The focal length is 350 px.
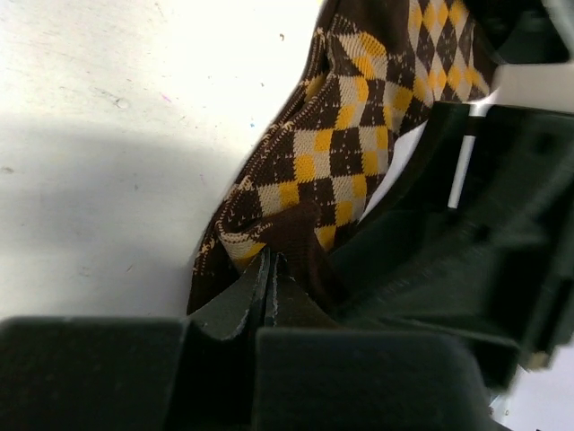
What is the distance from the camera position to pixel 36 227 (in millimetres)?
101

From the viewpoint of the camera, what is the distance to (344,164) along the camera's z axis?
174 mm

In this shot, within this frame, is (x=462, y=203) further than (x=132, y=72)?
Yes

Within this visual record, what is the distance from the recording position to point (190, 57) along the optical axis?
12.3cm

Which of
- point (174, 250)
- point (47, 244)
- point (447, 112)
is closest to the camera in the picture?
point (47, 244)

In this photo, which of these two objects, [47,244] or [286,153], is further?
[286,153]

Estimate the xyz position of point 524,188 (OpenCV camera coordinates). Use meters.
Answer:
(0.077, -0.010, 0.112)

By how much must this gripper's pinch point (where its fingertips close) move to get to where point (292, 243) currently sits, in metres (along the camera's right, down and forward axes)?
(0.009, -0.007, 0.001)

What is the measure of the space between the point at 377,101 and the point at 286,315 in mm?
138

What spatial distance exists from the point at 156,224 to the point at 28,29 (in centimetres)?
6.6

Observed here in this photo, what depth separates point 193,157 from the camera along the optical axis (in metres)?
0.13

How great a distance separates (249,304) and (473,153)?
12.9cm

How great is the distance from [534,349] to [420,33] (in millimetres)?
171

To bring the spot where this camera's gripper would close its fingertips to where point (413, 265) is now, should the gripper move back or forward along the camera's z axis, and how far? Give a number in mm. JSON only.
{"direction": "back", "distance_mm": 19}

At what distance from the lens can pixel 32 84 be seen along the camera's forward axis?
3.72 inches

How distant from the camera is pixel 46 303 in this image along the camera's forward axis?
10.6 cm

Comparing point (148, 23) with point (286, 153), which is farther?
point (286, 153)

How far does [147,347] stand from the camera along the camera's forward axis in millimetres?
32

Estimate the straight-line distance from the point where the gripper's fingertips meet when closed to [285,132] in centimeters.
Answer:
5.4

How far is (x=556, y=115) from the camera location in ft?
0.35

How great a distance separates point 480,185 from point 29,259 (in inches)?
6.78

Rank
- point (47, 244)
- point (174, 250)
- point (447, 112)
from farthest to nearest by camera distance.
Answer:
point (447, 112) → point (174, 250) → point (47, 244)

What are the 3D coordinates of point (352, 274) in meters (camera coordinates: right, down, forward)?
(0.032, 0.028, 0.172)

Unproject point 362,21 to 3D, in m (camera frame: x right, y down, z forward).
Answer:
(0.037, -0.095, 0.167)

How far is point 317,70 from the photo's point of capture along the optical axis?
0.520 feet

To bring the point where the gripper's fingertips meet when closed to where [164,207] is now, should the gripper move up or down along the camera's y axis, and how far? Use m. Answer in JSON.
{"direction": "up", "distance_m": 0.021}

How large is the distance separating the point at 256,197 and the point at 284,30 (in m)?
0.07
